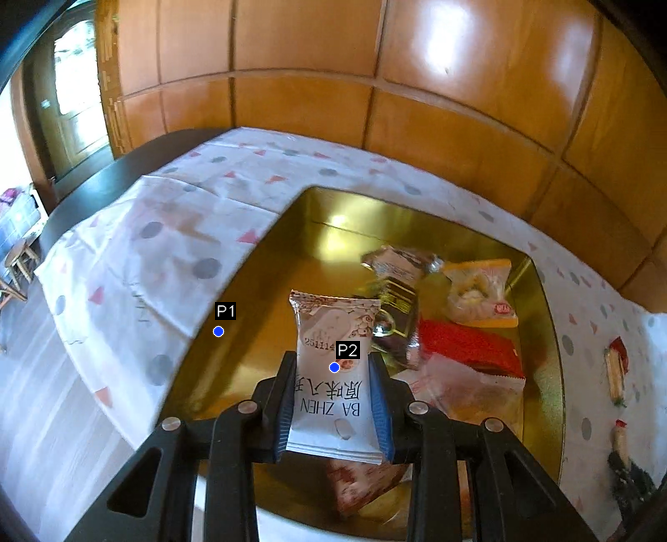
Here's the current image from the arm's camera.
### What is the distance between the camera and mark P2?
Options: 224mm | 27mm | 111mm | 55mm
111mm

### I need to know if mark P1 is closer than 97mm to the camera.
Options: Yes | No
No

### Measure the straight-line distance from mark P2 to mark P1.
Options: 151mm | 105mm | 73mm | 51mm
105mm

